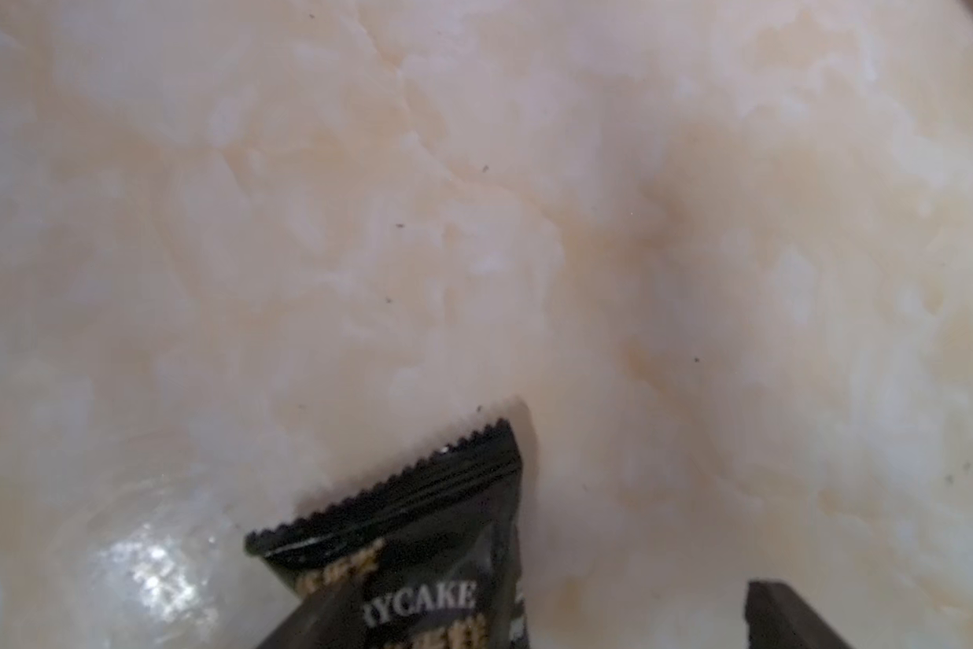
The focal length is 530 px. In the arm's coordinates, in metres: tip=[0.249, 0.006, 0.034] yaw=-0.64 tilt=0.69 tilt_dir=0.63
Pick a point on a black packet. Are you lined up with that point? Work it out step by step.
Black packet: pixel (430, 581)
Spot straight below the gripper: (532, 589)
Offset right in the image ≈ -0.021 m
Offset up in the image ≈ 0.004 m
Image right, in the arm's axes = (cos(yaw), sin(yaw)) = (cos(-0.64), sin(-0.64)) = (0.802, -0.597)
Image up, in the arm's axes = (-sin(yaw), cos(yaw)) = (0.597, 0.802)
Move = offset right × image right + offset up × image up = -0.021 × (0.802, -0.597) + 0.004 × (0.597, 0.802) = (-0.014, 0.016) m
Goal = tip + move = (0.249, 0.006) + (-0.014, 0.016) = (0.235, 0.022) m
Distance to move = √((-0.014)² + 0.016²) = 0.021 m
Lined up (within 0.02 m)? 0.021 ≥ 0.02, so no
